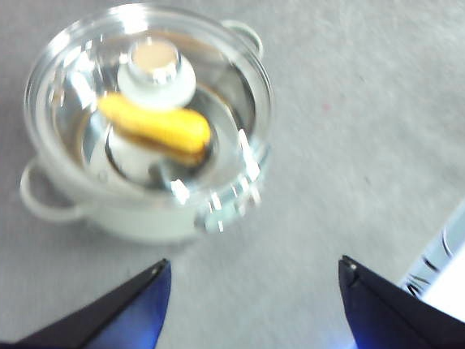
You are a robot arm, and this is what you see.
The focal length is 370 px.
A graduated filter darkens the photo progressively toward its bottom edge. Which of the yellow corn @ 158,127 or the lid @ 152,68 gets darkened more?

the yellow corn

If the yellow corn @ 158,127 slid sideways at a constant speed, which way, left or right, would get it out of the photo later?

right

